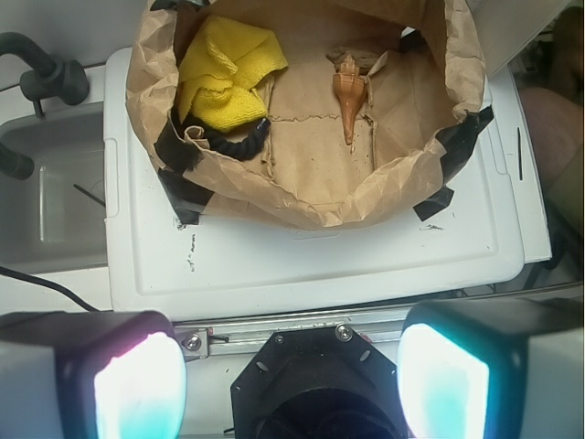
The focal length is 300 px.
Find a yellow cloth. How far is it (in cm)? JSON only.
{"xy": [225, 68], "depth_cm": 26.3}
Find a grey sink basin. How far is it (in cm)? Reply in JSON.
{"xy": [49, 197], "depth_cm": 39.8}
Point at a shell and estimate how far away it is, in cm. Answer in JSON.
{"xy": [350, 91], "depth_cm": 28.7}
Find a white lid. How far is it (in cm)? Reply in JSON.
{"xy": [319, 264], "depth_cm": 29.5}
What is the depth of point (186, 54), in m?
0.257
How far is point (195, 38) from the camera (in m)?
0.247
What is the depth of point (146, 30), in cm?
19.7
